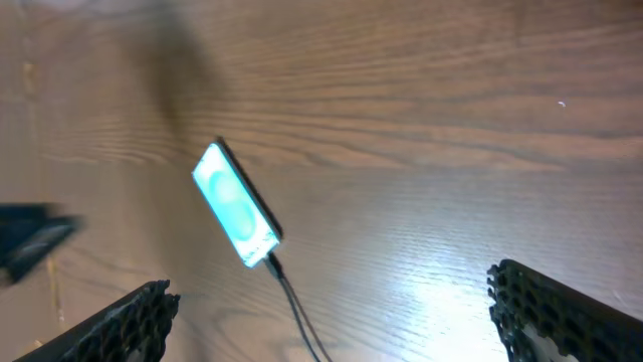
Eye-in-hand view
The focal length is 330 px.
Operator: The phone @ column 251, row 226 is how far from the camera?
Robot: 0.371 meters.
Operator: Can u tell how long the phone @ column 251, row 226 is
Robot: 0.146 meters.
